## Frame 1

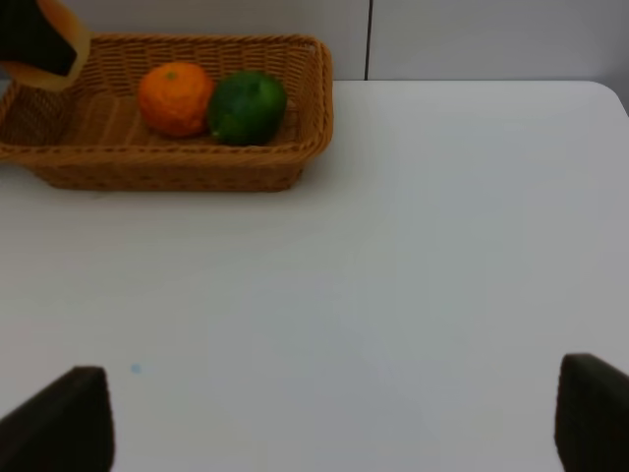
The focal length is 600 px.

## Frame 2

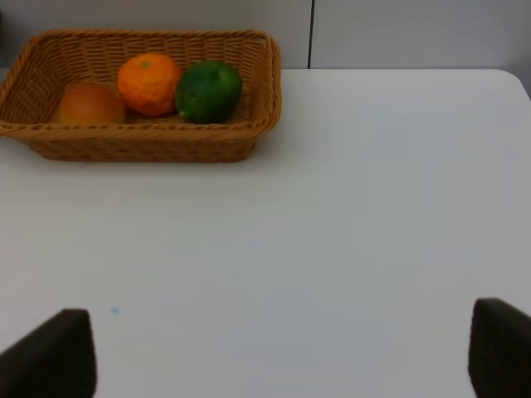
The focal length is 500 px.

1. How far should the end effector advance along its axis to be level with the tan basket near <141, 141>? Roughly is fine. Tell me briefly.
39 cm forward.
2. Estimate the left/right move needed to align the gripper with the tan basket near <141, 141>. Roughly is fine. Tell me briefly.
Probably 12 cm to the left.
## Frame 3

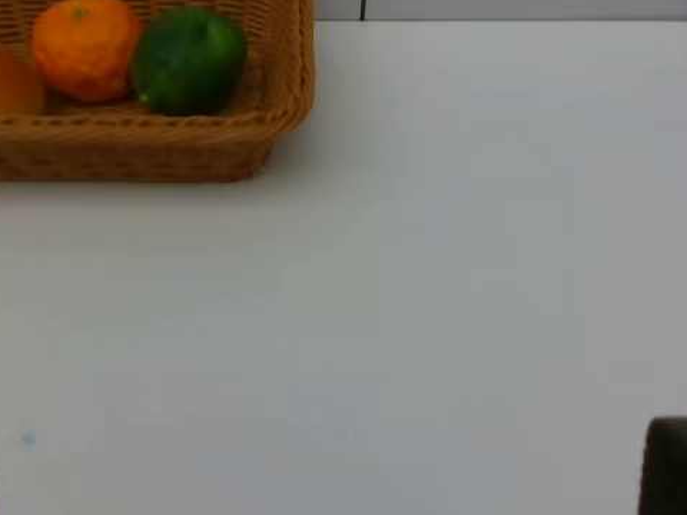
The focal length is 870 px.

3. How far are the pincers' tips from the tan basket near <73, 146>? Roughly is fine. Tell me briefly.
Estimated at 42 cm.
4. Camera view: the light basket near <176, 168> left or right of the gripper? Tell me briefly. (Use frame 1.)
Left, no doubt.
